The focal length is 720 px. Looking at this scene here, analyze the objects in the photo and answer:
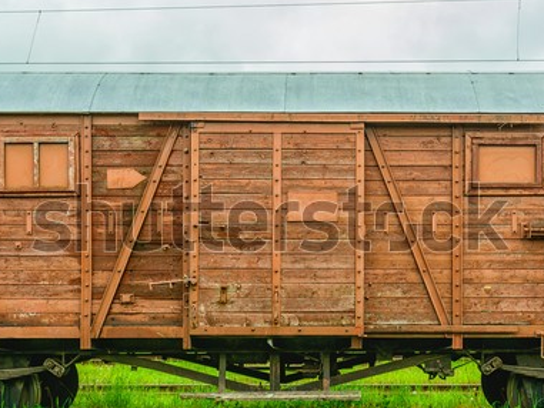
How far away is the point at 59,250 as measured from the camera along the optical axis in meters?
8.22

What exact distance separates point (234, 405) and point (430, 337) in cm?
279

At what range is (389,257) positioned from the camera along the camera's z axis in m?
8.24

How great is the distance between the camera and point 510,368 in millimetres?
8376

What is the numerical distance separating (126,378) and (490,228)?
22.6 feet

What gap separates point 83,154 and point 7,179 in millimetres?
912

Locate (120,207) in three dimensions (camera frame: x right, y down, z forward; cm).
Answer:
(-174, 4, 827)

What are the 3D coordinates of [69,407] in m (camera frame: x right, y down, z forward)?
(-2.67, 2.68, 9.38)

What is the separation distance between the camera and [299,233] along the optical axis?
818 cm

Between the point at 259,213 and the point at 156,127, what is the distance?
155 centimetres

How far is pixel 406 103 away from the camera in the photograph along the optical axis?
27.5 feet

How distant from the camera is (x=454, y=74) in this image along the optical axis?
8.79 m

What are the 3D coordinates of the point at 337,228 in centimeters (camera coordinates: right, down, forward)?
(75, 29, 819)

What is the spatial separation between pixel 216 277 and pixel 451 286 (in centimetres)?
269

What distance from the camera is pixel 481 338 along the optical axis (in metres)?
8.40

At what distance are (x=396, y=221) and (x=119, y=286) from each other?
325 centimetres

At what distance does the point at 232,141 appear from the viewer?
8.25 metres

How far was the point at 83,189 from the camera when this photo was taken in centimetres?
825
